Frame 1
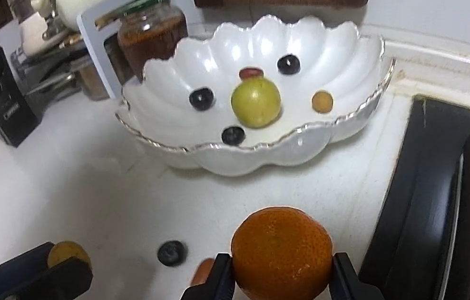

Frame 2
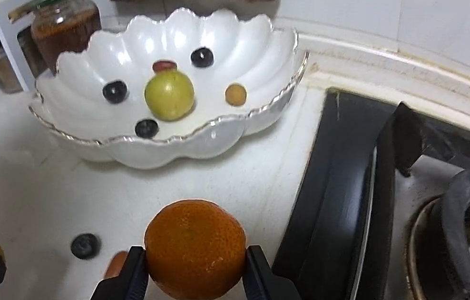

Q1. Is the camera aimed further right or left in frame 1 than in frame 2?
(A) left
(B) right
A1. (A)

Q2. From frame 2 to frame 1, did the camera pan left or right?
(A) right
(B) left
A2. (B)

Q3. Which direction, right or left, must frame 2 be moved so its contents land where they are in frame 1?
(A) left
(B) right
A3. (B)

